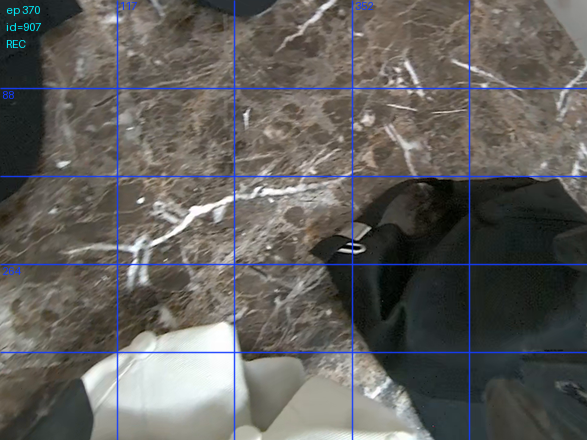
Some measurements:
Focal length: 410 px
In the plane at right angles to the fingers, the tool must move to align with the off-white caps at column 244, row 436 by 19 mm left and 104 mm down.
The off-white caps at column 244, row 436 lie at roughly 192 mm from the camera.
